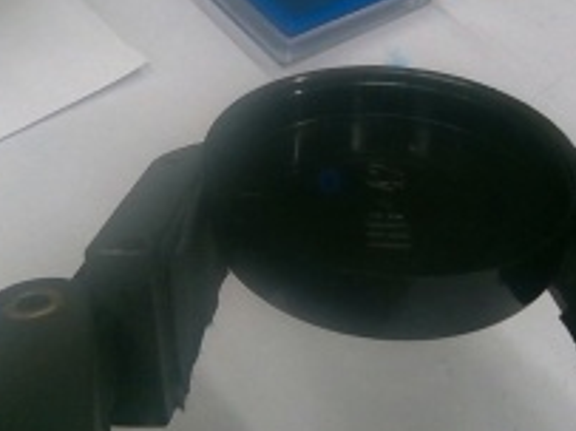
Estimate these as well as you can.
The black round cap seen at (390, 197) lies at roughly 3.6 inches from the camera.
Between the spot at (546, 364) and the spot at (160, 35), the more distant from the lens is the spot at (160, 35).
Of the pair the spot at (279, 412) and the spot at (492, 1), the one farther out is the spot at (492, 1).
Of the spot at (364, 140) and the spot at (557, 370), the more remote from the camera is the spot at (557, 370).
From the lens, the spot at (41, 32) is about 8.7 inches away.
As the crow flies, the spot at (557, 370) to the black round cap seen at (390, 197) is 4.6 inches.
